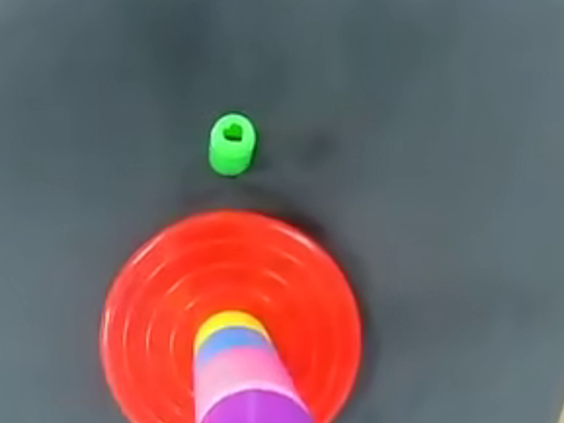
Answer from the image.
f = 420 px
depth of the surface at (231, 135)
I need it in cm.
23.2 cm from the camera.

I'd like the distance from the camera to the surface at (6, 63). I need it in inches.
Its depth is about 10.2 in.

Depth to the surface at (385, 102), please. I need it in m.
Roughly 0.295 m.

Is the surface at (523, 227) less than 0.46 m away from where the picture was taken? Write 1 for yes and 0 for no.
1

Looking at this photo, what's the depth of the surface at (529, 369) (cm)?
The depth is 29.6 cm.

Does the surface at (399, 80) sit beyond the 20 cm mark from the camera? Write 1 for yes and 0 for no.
1

